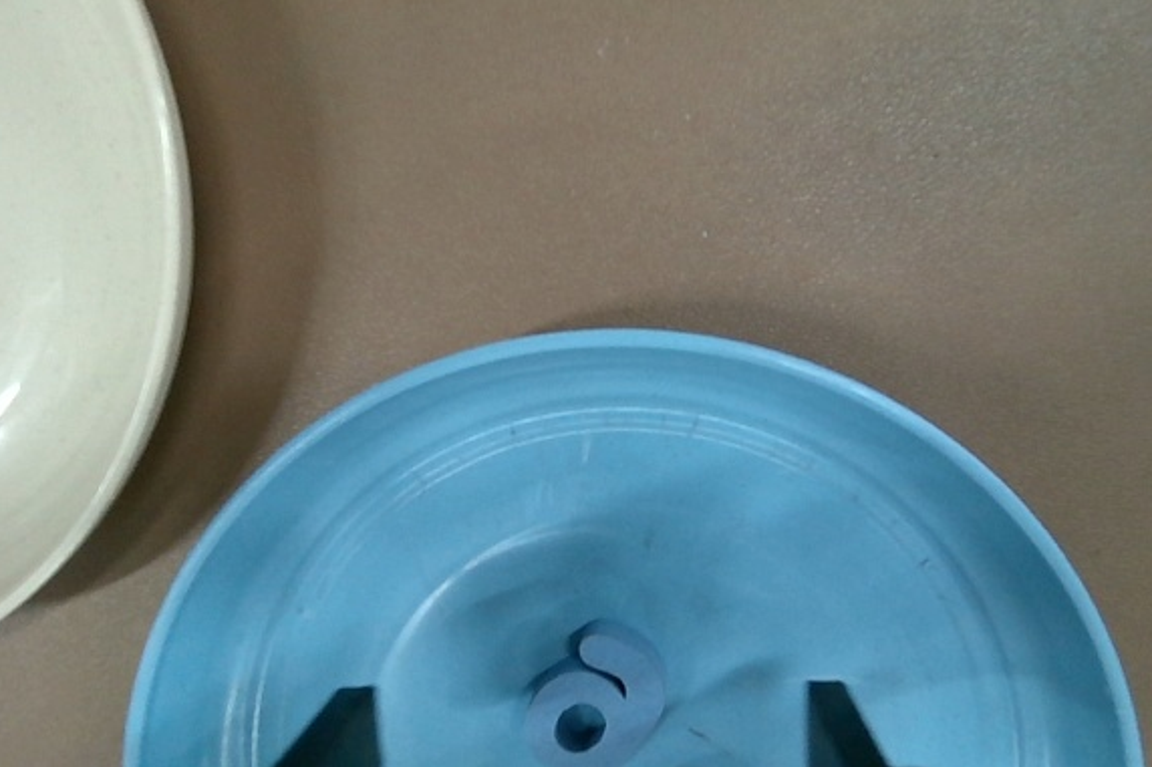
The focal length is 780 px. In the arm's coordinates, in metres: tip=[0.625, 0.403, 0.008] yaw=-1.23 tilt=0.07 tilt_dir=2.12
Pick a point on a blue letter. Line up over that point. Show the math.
Blue letter: at (593, 701)
Spot straight below the gripper: (591, 701)
Offset right in the picture ≈ 0.000 m
Offset up in the picture ≈ 0.000 m
Picture right, in the arm's axes = (cos(yaw), sin(yaw)) = (cos(-1.23), sin(-1.23)) = (0.334, -0.942)
Picture up, in the arm's axes = (-sin(yaw), cos(yaw)) = (0.942, 0.334)
Move = offset right × picture right + offset up × picture up = 0.000 × (0.334, -0.942) + 0.000 × (0.942, 0.334) = (0.000, 0.000) m
Goal = tip + move = (0.625, 0.403) + (0.000, 0.000) = (0.625, 0.403) m
Length of the move = √(0.000² + 0.000²) = 0.000 m
Lined up before moving (within 0.02 m)? 0.000 < 0.02, so yes
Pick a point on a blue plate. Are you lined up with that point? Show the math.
Blue plate: at (961, 538)
Spot straight below the gripper: (591, 701)
Offset right in the picture ≈ 0.072 m
Offset up in the picture ≈ 0.037 m
Picture right, in the arm's axes = (cos(yaw), sin(yaw)) = (cos(-1.23), sin(-1.23)) = (0.334, -0.942)
Picture up, in the arm's axes = (-sin(yaw), cos(yaw)) = (0.942, 0.334)
Move = offset right × picture right + offset up × picture up = 0.072 × (0.334, -0.942) + 0.037 × (0.942, 0.334) = (0.059, -0.055) m
Goal = tip + move = (0.625, 0.403) + (0.059, -0.055) = (0.684, 0.348) m
Length of the move = √(0.059² + (-0.055)²) = 0.081 m
Lined up (within 0.02 m)? 0.081 ≥ 0.02, so no
